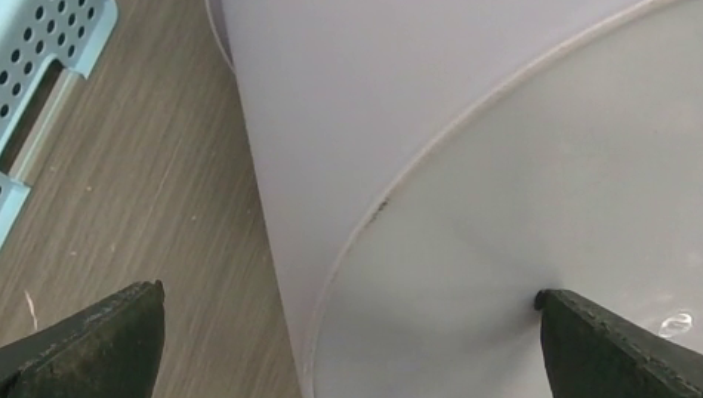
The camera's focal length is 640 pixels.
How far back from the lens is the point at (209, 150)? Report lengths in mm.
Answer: approx. 429 millimeters
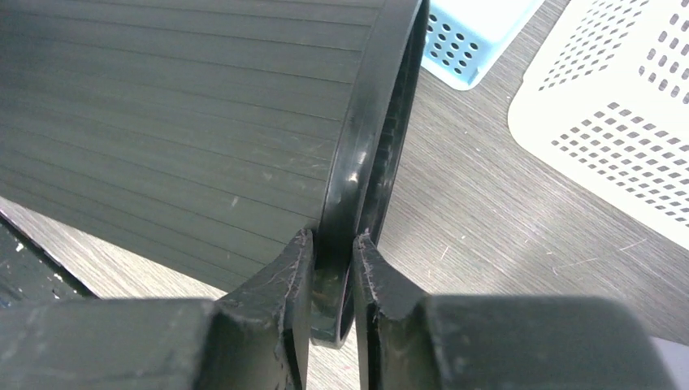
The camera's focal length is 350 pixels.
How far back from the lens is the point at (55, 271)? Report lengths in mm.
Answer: approx. 380 millimeters
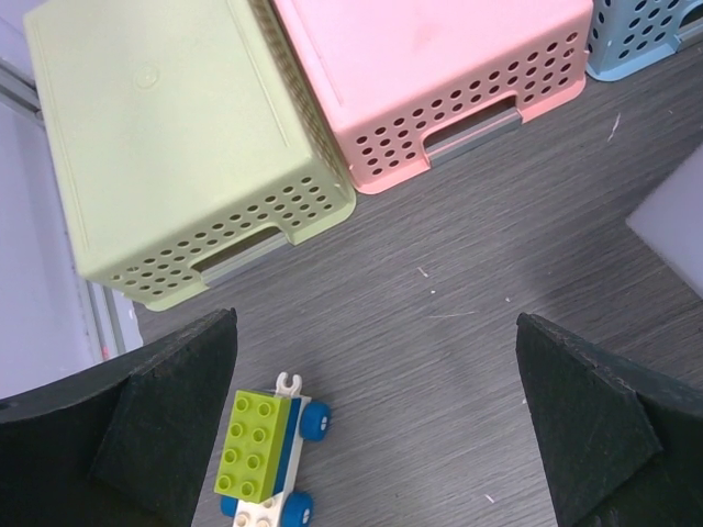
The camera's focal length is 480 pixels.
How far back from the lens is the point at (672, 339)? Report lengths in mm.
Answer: approx. 307 millimeters
